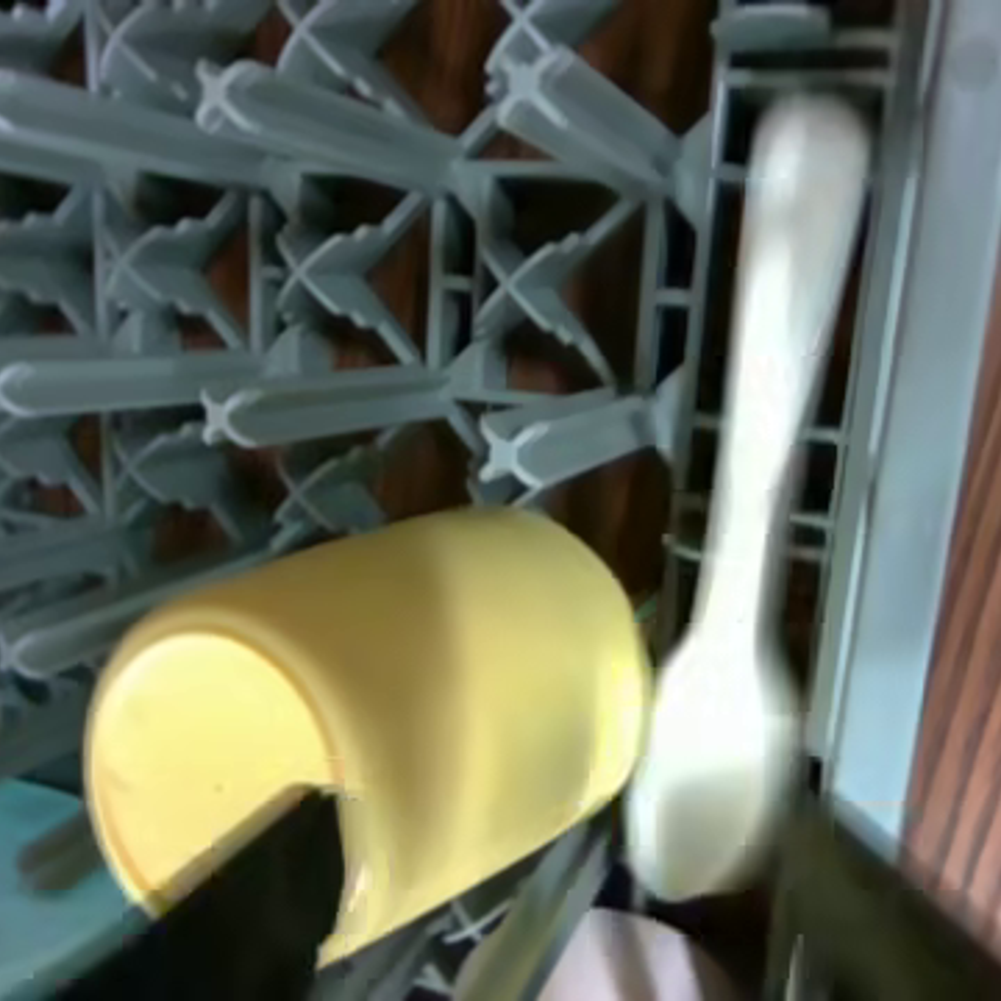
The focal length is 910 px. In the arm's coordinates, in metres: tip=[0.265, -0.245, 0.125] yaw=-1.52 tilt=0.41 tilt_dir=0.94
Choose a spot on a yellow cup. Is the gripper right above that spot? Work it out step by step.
Yellow cup: at (432, 699)
Going straight down, the gripper lands at: (715, 584)
Error right in the image ≈ -0.029 m
Error up in the image ≈ -0.001 m
Image right, in the arm's axes = (cos(yaw), sin(yaw)) = (cos(-1.52), sin(-1.52)) = (0.051, -0.999)
Image up, in the arm's axes = (-sin(yaw), cos(yaw)) = (0.999, 0.051)
Move = error right · image right + error up · image up = -0.029 · (0.051, -0.999) + (-0.001) · (0.999, 0.051) = (-0.002, 0.029) m
New position = tip + move = (0.265, -0.245) + (-0.002, 0.029) = (0.263, -0.216) m
Distance to move = √((-0.002)² + 0.029²) = 0.029 m
Lined up (within 0.02 m)? 0.029 ≥ 0.02, so no
